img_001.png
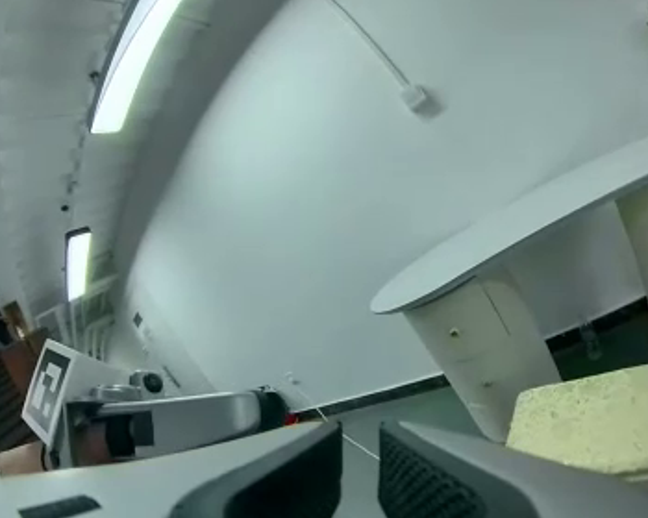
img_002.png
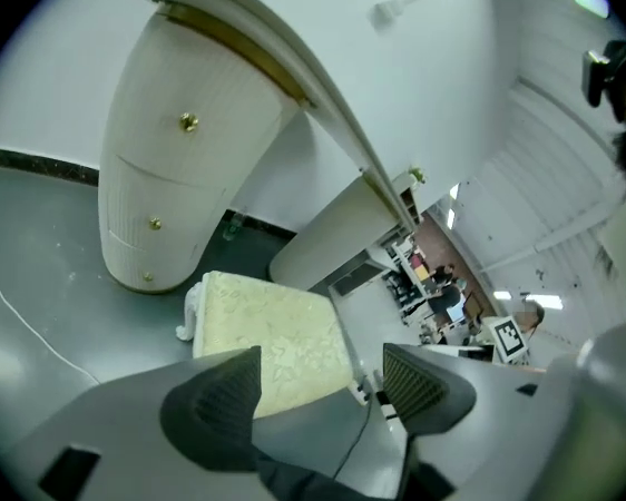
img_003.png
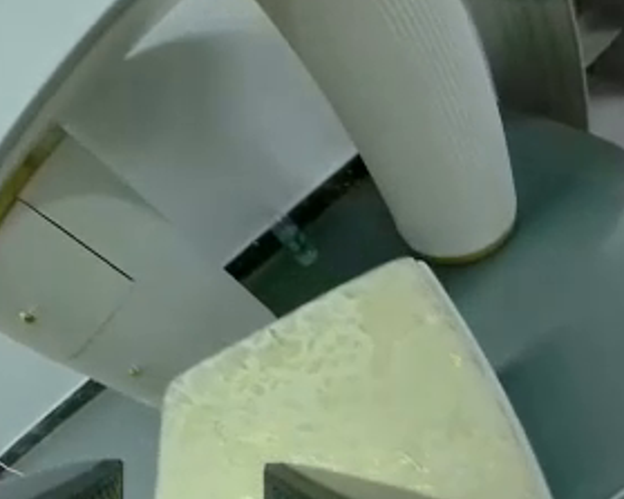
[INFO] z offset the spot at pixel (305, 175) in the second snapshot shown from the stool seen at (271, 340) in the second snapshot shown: 0.7 metres
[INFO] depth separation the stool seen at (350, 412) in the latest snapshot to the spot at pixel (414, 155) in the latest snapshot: 0.4 metres
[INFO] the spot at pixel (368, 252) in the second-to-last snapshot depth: 1.3 metres
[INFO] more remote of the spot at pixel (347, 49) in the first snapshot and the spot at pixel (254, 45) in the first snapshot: the spot at pixel (254, 45) in the first snapshot
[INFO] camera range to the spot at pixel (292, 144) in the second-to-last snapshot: 0.8 metres
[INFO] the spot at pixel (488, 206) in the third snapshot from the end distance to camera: 1.1 metres
